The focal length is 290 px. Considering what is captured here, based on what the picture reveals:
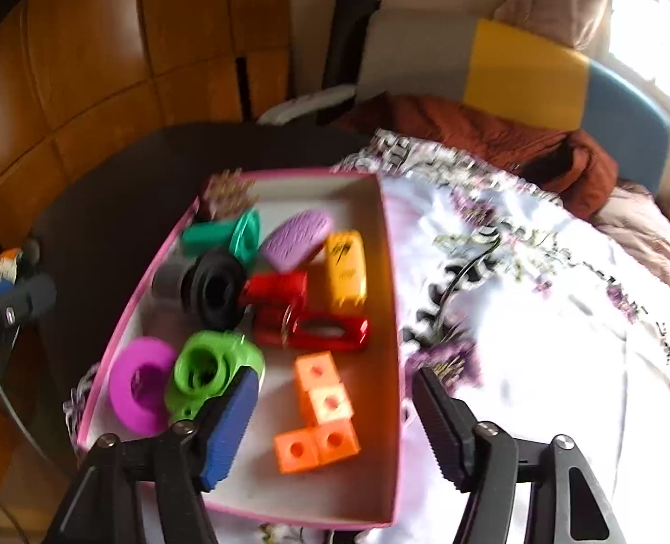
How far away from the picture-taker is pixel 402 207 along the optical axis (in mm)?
289

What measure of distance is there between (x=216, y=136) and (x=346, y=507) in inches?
24.31

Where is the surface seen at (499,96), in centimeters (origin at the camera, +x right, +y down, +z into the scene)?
(49.5, -54.8, 63.9)

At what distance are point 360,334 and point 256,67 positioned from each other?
1.279 m

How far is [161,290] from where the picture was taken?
0.168 meters

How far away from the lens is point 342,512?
0.110 meters

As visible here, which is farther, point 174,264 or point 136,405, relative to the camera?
point 174,264

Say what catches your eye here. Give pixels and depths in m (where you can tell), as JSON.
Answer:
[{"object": "grey-and-black cylinder", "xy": [202, 284], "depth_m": 0.157}, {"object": "pink box", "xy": [381, 295], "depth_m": 0.195}, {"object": "purple ring", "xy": [139, 393]}]

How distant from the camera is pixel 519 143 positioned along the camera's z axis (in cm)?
51.8

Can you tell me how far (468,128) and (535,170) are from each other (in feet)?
0.668

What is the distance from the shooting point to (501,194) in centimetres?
33.3

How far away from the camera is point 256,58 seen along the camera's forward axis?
94.4cm

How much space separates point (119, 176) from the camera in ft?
1.438

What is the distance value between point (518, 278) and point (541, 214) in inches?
6.36

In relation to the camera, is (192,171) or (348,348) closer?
(348,348)

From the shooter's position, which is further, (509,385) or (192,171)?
(192,171)

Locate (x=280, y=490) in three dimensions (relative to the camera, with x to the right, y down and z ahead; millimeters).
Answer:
(-30, 117, 118)

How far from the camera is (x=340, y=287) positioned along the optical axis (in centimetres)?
17.9
